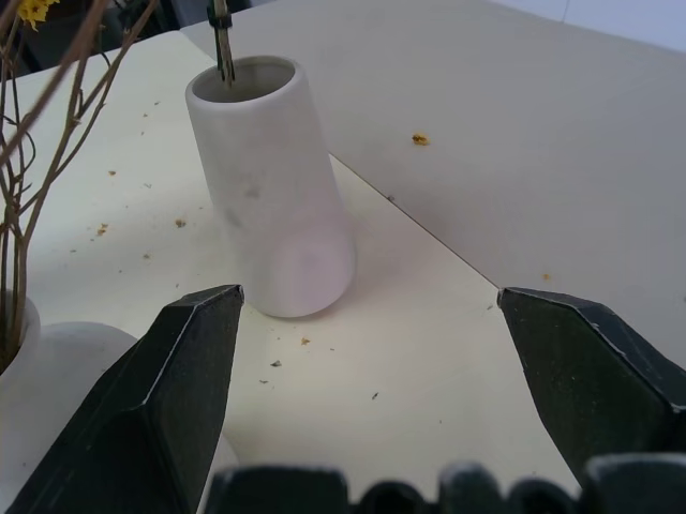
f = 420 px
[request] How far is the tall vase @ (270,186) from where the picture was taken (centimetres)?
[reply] Its depth is about 20.5cm.
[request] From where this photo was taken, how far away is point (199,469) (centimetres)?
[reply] Point (199,469) sits about 7.2cm away.
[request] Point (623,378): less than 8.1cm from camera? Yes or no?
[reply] yes
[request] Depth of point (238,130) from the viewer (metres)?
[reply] 0.186m, roughly.
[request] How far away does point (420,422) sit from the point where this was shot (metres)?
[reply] Depth: 0.220m.
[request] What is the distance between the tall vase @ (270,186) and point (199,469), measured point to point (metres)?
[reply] Around 0.151m, point to point.
